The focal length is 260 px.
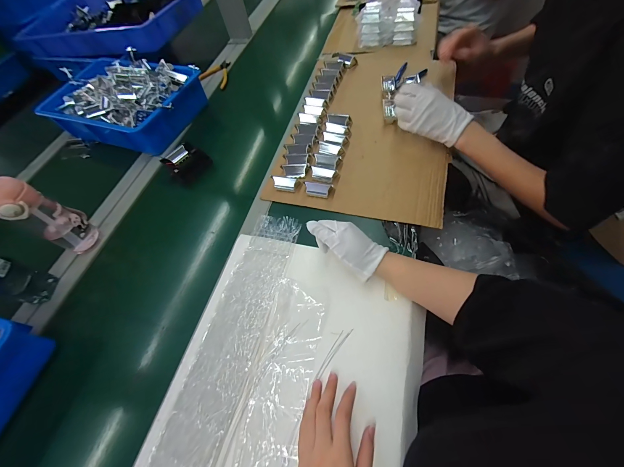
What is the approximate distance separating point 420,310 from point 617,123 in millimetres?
371

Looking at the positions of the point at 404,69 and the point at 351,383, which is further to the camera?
the point at 404,69

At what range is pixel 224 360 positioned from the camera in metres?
0.412

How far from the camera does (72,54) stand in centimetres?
97.2

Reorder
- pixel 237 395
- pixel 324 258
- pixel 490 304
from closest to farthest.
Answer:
1. pixel 490 304
2. pixel 237 395
3. pixel 324 258

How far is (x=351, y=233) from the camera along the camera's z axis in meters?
0.407

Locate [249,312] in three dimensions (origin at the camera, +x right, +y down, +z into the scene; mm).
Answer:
(-105, 133, 444)

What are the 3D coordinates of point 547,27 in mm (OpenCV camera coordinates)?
(513, -449, 574)

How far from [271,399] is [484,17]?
4.995 feet

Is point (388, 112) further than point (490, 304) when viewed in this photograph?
Yes

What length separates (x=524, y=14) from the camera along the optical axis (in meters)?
1.178

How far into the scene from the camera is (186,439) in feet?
1.206

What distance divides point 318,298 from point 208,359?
0.197 metres

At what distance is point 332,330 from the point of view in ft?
1.388

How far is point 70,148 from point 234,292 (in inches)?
32.35

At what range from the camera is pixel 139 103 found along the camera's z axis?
2.339 ft

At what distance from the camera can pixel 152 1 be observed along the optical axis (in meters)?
0.941

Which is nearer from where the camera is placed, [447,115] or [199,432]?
[199,432]

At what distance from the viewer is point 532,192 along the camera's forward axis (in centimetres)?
46.8

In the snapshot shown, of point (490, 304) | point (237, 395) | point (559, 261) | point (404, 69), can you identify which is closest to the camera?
point (490, 304)

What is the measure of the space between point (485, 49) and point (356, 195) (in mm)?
488

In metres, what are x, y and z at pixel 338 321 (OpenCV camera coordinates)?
(0.044, 0.144, 0.429)

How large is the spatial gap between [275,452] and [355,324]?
0.671 ft
